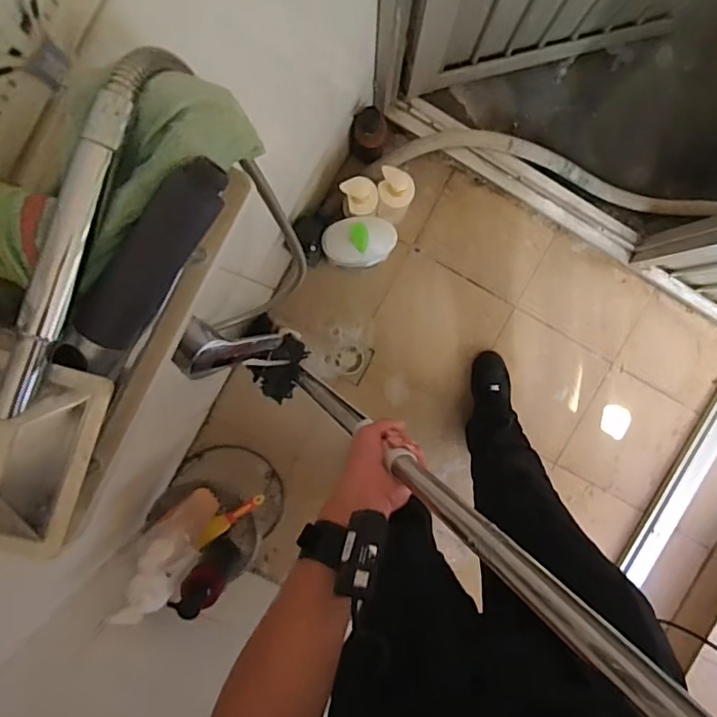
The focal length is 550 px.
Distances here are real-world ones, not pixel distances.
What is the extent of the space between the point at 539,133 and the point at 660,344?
2.006ft

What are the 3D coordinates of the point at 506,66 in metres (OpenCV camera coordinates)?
(0.341, -0.664, 1.246)

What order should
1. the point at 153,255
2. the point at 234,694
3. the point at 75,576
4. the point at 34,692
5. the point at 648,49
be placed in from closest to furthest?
the point at 153,255 → the point at 234,694 → the point at 34,692 → the point at 75,576 → the point at 648,49

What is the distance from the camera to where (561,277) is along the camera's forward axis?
1328mm

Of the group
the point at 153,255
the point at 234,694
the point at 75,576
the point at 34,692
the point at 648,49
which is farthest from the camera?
the point at 648,49

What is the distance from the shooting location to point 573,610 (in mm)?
295

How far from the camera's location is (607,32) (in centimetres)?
121.5

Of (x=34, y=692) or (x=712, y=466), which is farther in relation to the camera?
(x=712, y=466)

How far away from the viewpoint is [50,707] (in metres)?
0.660

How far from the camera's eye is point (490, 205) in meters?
1.324

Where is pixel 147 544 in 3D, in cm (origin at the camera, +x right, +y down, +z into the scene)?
(-34.8, 31.2, 94.9)

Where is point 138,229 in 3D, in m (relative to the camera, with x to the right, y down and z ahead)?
(-0.115, -0.068, 0.308)

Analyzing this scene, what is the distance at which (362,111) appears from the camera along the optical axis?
1.124 m

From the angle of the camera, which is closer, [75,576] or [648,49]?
[75,576]

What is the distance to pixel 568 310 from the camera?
1.334m

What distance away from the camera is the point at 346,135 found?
114.7cm

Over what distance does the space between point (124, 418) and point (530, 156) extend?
3.887 ft

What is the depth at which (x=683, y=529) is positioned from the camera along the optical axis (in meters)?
1.367

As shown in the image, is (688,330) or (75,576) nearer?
(75,576)

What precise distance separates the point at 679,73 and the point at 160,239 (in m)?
1.443

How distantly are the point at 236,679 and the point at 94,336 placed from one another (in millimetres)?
288

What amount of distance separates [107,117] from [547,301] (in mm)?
1203

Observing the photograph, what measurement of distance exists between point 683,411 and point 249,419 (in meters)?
1.121
